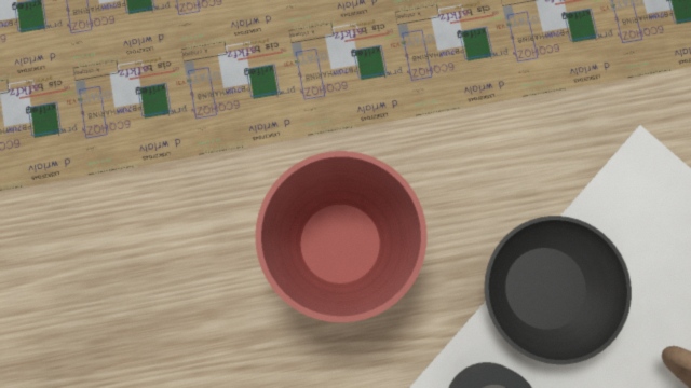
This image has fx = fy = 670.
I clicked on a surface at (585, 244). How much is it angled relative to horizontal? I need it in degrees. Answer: 53
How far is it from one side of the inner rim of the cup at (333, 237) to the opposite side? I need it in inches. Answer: 3.1
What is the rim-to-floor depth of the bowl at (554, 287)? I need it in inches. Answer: 0.9
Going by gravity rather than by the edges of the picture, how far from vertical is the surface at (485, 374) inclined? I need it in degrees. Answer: 89
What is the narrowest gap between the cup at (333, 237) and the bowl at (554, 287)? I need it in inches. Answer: 2.0
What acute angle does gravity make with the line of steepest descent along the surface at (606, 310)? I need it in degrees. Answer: 36
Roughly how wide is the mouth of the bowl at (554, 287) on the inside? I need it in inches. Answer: 3.2
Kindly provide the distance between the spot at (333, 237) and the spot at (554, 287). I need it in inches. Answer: 5.5
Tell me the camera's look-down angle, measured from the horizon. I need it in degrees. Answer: 83
